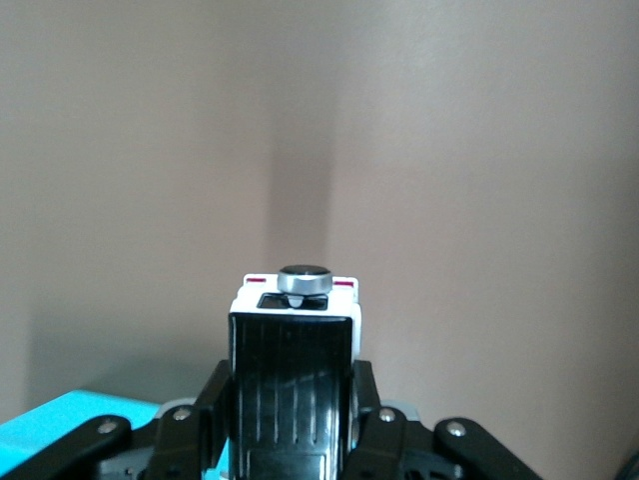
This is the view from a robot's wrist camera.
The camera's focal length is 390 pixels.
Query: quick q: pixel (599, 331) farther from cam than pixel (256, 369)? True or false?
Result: true
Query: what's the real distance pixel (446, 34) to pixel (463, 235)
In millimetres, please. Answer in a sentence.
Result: The distance is about 156mm.
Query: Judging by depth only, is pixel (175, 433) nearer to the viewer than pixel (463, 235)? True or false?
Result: true
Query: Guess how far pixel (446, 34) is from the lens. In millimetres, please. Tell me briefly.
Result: Close to 294mm.
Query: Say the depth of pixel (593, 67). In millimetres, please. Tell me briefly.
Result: About 290mm.
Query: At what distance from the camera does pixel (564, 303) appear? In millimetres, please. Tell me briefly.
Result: Around 314mm.
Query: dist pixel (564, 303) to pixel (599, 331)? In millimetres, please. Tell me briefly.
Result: approx 38mm
